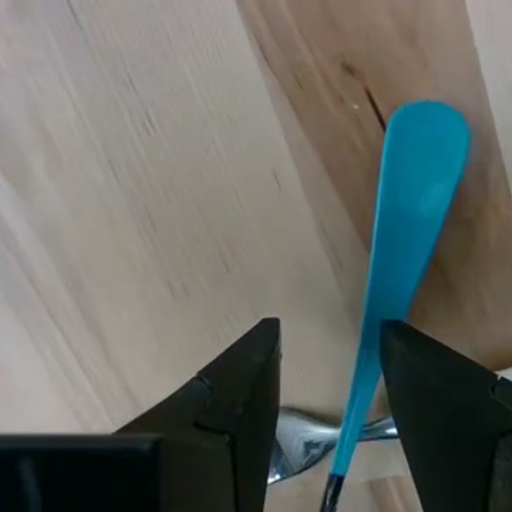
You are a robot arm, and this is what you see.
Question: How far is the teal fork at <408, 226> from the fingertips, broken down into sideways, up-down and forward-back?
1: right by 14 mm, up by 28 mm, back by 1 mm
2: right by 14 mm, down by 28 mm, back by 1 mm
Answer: 1

